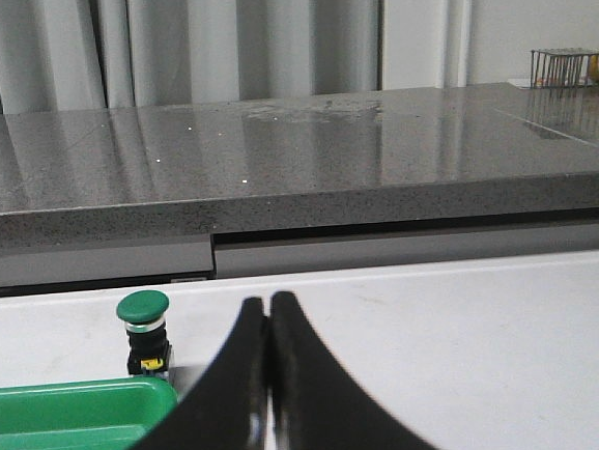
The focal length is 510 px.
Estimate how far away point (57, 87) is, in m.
1.097
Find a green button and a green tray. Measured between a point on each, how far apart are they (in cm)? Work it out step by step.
Green button: pixel (144, 306), depth ≈ 38.0 cm
Green tray: pixel (82, 417), depth ≈ 37.1 cm
Gap across the image ≈ 8.8 cm
Depth gap = 38.0 - 37.1 = 0.9 cm
Total distance = √(gap across the image² + depth gap²) = √(8.8² + 0.9²) = 8.8 cm
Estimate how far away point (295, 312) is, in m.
0.102
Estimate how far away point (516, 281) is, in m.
0.528
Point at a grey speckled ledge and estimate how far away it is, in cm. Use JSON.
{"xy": [31, 179], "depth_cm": 63.0}
